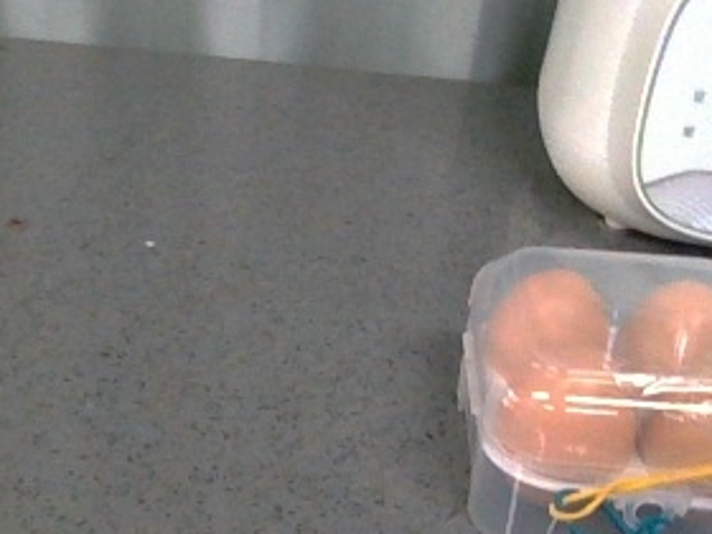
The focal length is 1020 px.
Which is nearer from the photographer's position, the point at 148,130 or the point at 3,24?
the point at 148,130

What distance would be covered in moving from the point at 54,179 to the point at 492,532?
1.056 feet

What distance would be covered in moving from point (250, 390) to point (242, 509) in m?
0.067

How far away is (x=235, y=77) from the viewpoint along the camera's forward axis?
0.712 m

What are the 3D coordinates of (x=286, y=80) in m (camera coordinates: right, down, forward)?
(-0.049, -0.128, 0.716)

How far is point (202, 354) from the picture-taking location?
40.2 centimetres

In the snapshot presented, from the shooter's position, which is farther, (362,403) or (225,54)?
(225,54)

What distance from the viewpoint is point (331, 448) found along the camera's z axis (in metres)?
0.357

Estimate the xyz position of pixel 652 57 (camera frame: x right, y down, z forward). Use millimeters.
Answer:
(129, -91, 467)

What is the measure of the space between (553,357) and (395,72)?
0.471 meters

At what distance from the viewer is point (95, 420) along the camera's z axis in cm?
35.6

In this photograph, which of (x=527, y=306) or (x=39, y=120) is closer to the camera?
(x=527, y=306)

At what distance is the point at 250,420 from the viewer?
1.200ft

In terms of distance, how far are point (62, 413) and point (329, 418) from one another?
0.097 metres

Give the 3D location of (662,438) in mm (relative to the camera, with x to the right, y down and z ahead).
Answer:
(89, 50, 300)

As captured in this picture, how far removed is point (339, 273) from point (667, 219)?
15.7 cm

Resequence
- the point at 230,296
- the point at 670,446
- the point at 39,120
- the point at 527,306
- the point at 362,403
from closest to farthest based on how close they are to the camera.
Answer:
the point at 670,446
the point at 527,306
the point at 362,403
the point at 230,296
the point at 39,120

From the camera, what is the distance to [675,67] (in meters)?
0.464

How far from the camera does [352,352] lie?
0.414 m

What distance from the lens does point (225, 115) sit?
645mm

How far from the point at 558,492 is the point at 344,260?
208 millimetres

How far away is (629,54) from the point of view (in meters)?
0.484

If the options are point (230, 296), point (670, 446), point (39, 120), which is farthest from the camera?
point (39, 120)
